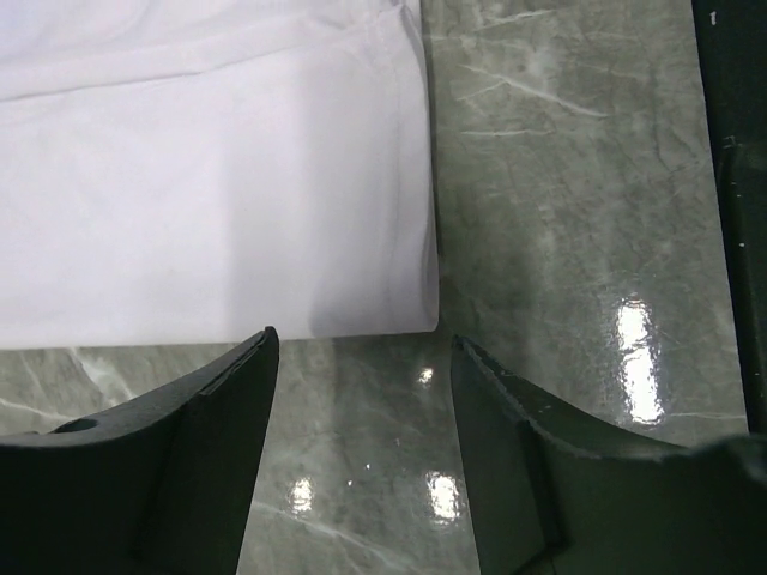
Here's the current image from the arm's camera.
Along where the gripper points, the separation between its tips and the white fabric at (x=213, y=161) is 9.0 centimeters.
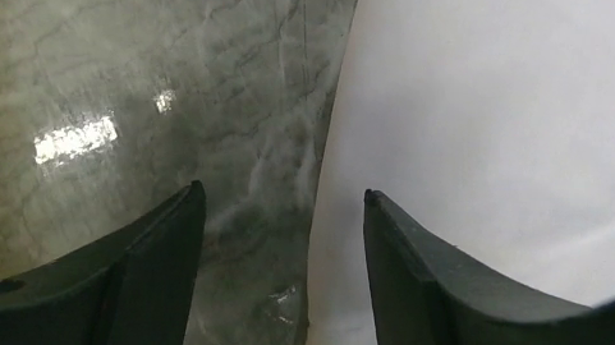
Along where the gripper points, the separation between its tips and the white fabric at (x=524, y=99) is 3.8 centimeters.
